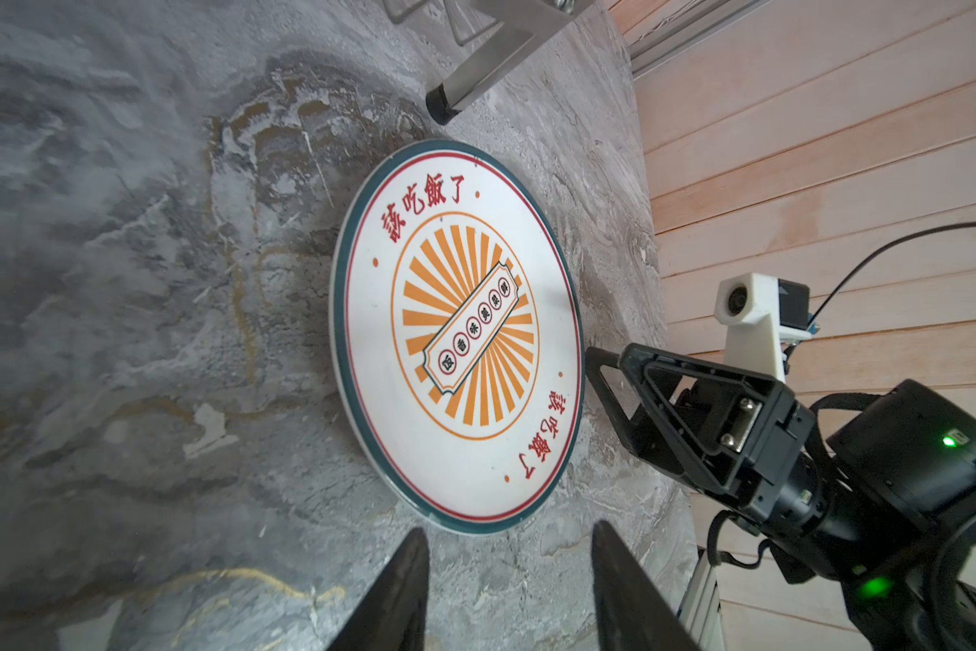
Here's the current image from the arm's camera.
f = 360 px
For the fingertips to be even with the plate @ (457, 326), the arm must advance 10.1 cm.
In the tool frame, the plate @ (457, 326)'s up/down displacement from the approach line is 0.9 cm up.
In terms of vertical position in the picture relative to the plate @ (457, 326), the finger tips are further down.
